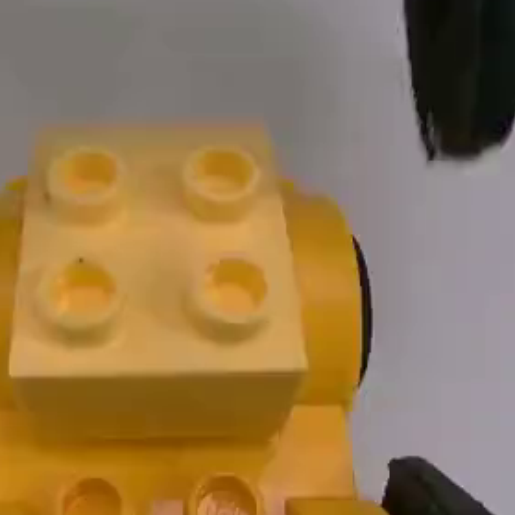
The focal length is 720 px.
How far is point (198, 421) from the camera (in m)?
0.086
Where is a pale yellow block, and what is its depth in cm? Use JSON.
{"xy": [155, 327], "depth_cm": 8.1}
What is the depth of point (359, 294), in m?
0.097
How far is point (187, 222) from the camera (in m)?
0.090
